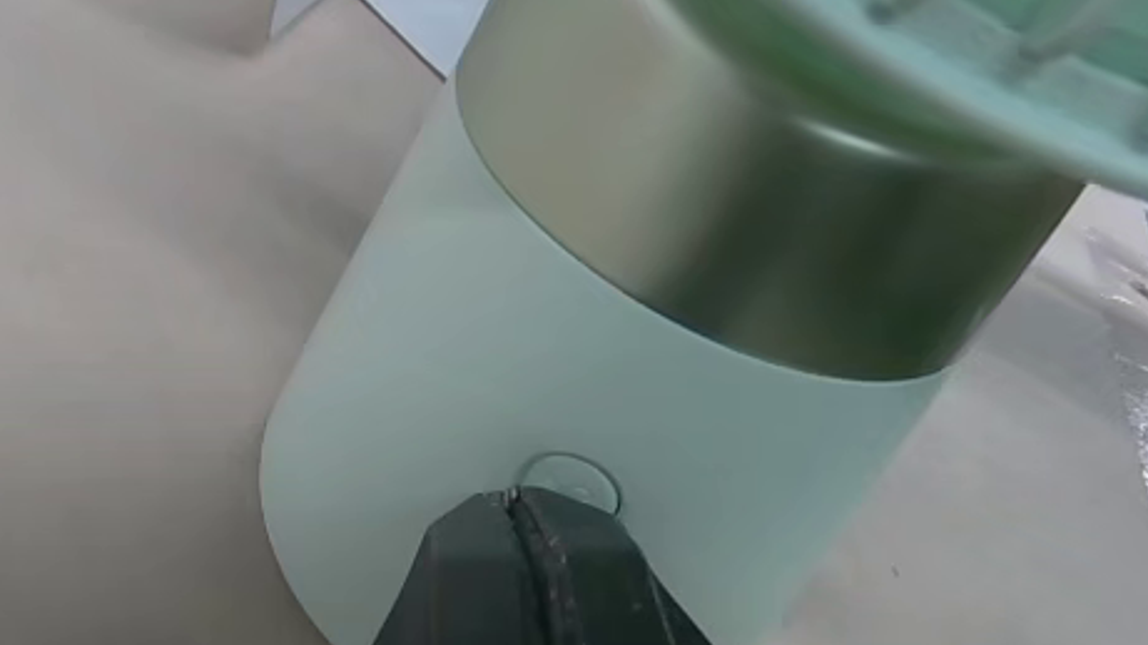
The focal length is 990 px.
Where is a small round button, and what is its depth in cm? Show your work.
Pixel: (569, 481)
Edges: (523, 464), (621, 492)
Apparent size = √((621 - 523)² + (492 - 464)²) = 102 px
True size ≈ 1.0 cm
Distance = focal length · true size / apparent size = 990 · 1.0 / 102 = 9.7 cm
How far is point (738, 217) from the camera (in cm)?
8.6
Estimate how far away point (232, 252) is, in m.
0.17
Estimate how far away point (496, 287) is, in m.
0.10
